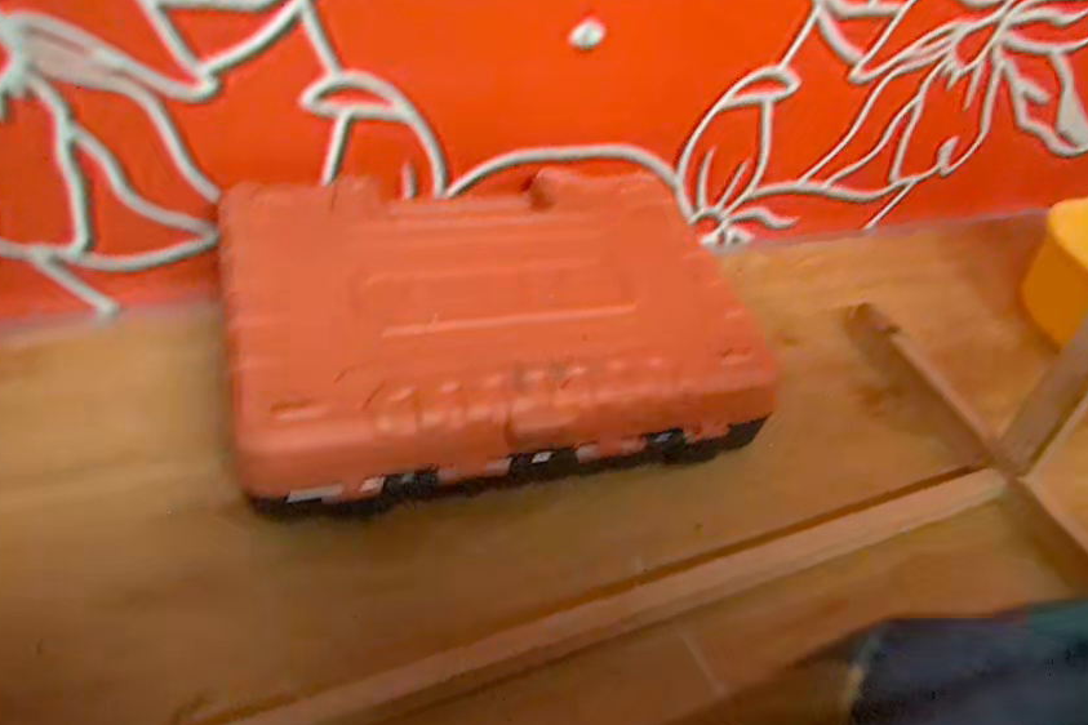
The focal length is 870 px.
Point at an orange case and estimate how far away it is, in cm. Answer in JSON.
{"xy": [480, 338], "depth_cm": 42.3}
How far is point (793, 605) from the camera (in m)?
0.418
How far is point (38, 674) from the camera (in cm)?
33.5
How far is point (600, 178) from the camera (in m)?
0.576
